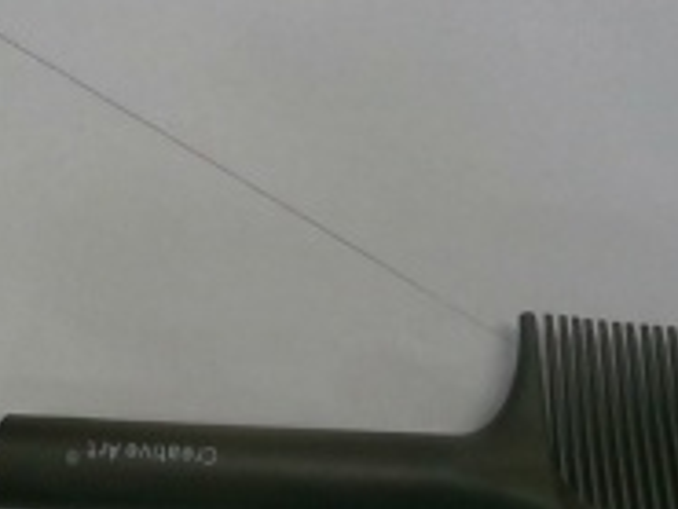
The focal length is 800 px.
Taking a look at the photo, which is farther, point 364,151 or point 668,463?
point 364,151

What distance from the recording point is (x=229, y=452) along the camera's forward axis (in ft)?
0.48

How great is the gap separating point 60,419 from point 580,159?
0.419 ft

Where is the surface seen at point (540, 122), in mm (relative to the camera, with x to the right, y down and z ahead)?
(46, -30, 195)

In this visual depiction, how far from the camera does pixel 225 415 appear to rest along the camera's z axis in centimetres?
16.8

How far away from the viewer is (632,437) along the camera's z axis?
15.9 centimetres

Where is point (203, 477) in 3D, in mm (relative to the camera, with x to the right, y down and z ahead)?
(-25, 42, 144)

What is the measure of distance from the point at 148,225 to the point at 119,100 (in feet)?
0.12

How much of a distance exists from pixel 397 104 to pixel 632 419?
0.289ft

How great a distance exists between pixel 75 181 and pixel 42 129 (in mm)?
18

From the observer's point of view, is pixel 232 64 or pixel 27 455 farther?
pixel 232 64

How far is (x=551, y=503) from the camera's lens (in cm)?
15.0

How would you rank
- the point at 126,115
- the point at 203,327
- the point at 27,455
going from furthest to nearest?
the point at 126,115, the point at 203,327, the point at 27,455

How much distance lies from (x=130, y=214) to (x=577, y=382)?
0.10m

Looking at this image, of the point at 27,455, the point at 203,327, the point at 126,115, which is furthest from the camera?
the point at 126,115

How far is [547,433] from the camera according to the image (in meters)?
0.16

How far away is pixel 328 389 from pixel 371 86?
7.7 centimetres

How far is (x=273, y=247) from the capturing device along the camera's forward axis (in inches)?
7.21

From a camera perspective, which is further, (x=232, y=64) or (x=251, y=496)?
(x=232, y=64)

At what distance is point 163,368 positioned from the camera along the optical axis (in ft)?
0.56

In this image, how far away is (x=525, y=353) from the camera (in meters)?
0.17

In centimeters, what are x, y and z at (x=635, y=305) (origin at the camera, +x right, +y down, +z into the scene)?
(6.1, 1.1, 17.7)

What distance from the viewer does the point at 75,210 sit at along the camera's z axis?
0.615ft
